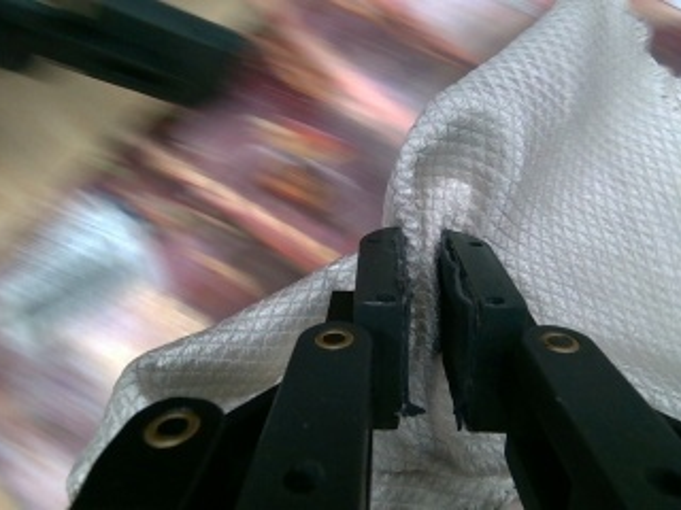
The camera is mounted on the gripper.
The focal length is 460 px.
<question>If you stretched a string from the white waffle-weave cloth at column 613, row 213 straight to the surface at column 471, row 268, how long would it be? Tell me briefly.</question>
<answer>About 4.4 centimeters, straight-line.</answer>
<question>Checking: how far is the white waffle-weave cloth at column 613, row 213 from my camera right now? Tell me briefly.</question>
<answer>9.6 centimeters, roughly.</answer>
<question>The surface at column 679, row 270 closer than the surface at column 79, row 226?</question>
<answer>yes</answer>
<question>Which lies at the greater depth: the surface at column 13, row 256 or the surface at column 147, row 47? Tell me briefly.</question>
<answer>The surface at column 13, row 256.</answer>
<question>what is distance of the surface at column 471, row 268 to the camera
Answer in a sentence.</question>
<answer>The depth is 7.8 centimeters.</answer>
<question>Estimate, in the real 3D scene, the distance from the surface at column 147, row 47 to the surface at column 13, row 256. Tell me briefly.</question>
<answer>Estimated: 7.1 centimeters.</answer>
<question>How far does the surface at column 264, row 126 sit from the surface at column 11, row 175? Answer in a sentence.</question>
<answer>They're about 7.7 centimeters apart.</answer>
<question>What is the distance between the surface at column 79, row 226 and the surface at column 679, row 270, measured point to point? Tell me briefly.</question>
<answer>Roughly 15.3 centimeters in a straight line.</answer>
